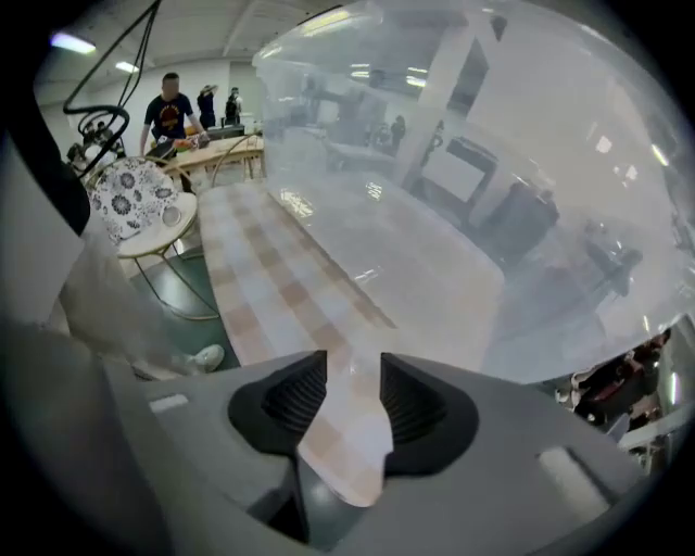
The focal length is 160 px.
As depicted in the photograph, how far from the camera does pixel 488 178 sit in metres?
0.291

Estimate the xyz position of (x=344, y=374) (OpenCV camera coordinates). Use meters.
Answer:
(-0.008, 0.111, 0.162)

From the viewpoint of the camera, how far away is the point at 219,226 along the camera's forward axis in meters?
0.234

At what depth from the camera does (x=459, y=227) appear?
17.30 inches

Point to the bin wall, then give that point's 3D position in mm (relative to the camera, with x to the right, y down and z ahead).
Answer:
(457, 163), at (270, -281, 327)

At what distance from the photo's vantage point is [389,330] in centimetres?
21.0

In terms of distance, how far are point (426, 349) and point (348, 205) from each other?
1.103 ft

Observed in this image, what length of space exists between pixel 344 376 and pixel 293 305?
0.335 ft

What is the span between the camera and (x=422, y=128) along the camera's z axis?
34.0cm

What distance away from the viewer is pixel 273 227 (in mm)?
266

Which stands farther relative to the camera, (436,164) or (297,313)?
(436,164)

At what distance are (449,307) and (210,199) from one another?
0.528 m

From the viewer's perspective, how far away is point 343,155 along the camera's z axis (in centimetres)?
43.4

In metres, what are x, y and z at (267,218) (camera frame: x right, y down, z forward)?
(-0.158, -0.102, 0.277)

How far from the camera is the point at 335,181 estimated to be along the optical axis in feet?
1.471

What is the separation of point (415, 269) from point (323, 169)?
1.303 feet

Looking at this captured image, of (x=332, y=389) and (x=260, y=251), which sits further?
(x=260, y=251)

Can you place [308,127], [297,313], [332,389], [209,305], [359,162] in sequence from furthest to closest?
[209,305] → [359,162] → [308,127] → [297,313] → [332,389]
